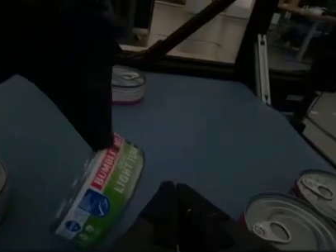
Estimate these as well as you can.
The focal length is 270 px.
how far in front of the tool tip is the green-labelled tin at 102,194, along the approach Roughly 5.0 cm ahead of the tips.
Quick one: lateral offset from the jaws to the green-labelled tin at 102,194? Maybe 4.3 cm left.
